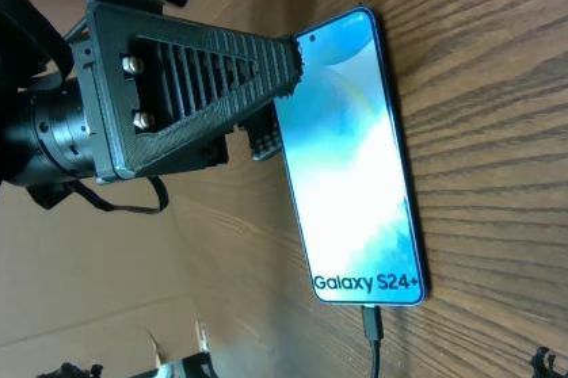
<question>Okay, and how long is the phone?</question>
<answer>16.0cm</answer>
<question>Estimate the distance between the camera and the phone.</question>
<answer>24.6cm</answer>
